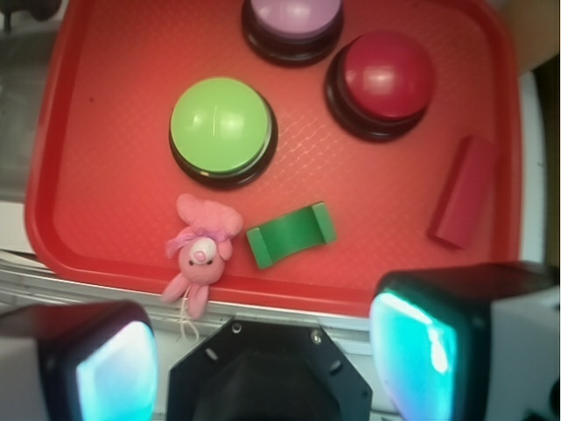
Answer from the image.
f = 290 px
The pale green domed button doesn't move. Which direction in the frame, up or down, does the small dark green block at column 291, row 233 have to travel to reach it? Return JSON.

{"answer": "up"}

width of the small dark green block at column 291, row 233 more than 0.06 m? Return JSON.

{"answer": false}

